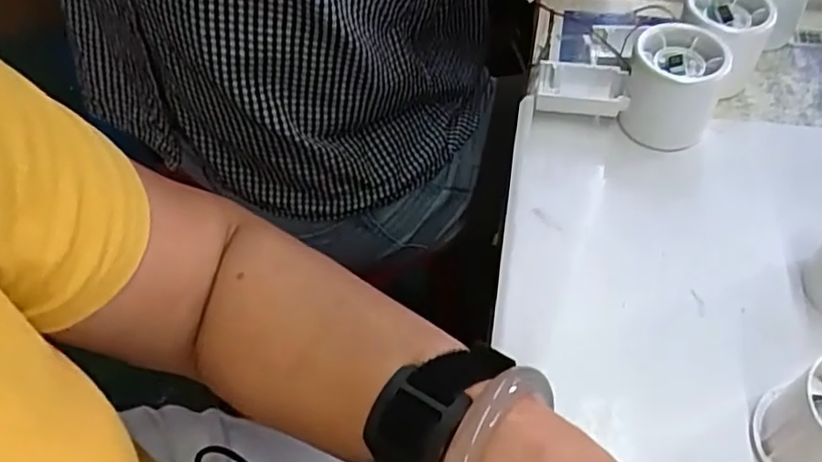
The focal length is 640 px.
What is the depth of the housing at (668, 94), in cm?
40.4
